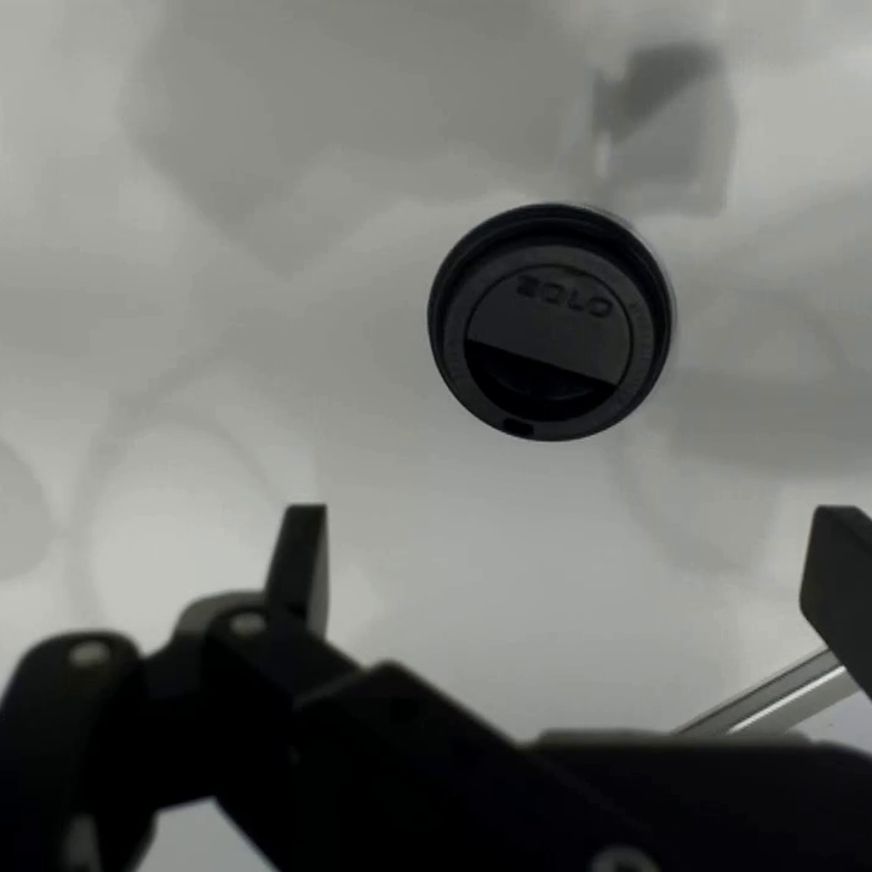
Prompt: Looking at the black lid seen at 549,304, how wide is it? Round it. Reply in plain English.
Response: Somewhere near 8 centimeters.

Prompt: Estimate depth: the black lid seen at 549,304. Round it. Reply in plain English.
Response: Maybe 28 centimeters.

